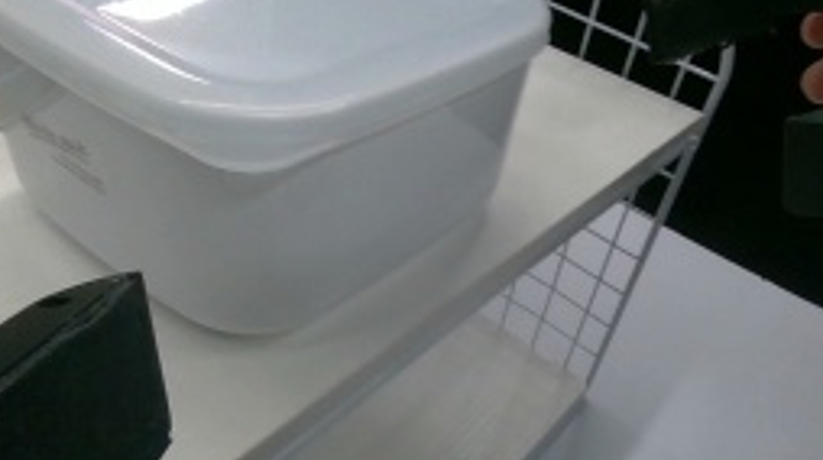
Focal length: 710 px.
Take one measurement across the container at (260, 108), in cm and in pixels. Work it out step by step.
Actual span ≈ 13.2 cm
Edges: (4, 132), (510, 132)
Apparent span = 510 − 4 = 506 px
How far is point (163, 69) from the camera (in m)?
0.130
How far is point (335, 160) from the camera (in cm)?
14.7
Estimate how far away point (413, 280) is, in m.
0.197
